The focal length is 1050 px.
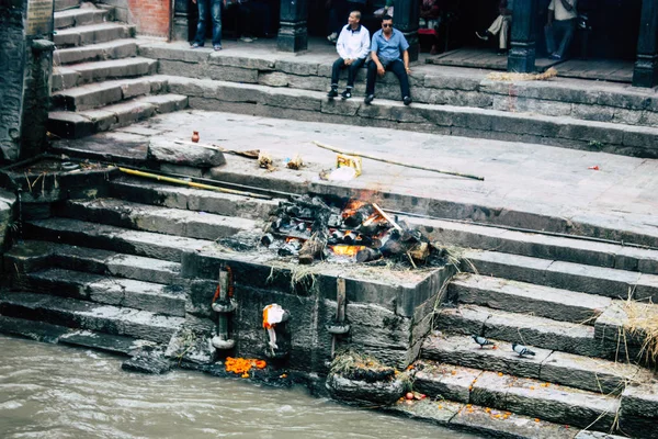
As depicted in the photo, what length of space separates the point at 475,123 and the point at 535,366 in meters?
5.84

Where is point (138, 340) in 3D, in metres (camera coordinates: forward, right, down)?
(10.91, -1.97, 1.26)

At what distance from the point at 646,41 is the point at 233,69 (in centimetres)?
619

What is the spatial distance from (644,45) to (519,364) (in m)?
6.76

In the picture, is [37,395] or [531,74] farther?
[531,74]

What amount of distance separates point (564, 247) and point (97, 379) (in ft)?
15.6

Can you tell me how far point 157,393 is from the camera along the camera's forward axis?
9844 millimetres

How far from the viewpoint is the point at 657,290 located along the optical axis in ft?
32.1

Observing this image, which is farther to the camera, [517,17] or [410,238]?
[517,17]

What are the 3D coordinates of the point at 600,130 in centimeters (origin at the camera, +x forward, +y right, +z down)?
(1391, 359, -118)

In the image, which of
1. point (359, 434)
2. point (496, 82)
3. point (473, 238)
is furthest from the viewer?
point (496, 82)

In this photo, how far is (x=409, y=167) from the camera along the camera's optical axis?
1262 centimetres

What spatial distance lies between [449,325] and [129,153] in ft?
16.6

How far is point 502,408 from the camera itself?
30.6 ft

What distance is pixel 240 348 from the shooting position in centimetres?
1041

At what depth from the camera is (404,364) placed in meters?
9.68

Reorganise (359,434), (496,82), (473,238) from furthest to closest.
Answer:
(496,82), (473,238), (359,434)

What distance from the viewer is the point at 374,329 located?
978 cm

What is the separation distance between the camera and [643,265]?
33.3 feet

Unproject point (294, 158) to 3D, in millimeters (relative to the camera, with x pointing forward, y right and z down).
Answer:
(12477, -410, -722)

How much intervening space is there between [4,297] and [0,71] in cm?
291

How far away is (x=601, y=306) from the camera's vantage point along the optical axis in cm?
984

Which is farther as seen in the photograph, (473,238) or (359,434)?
(473,238)
